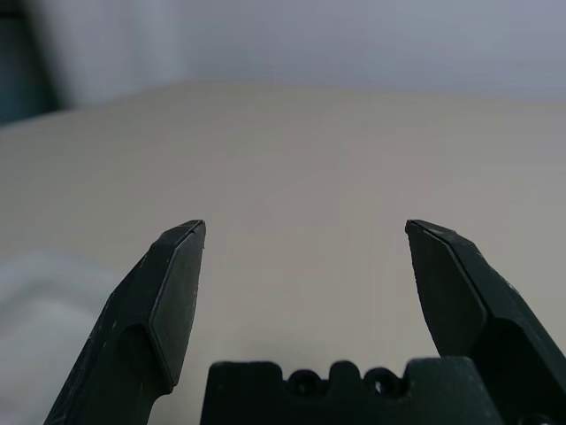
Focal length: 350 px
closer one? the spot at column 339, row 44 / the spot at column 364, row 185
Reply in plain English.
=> That would be the spot at column 364, row 185.
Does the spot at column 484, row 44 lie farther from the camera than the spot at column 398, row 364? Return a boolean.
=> True
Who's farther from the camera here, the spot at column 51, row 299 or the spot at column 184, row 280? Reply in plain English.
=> My answer is the spot at column 51, row 299.
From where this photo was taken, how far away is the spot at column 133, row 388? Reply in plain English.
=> 0.08 meters from the camera.
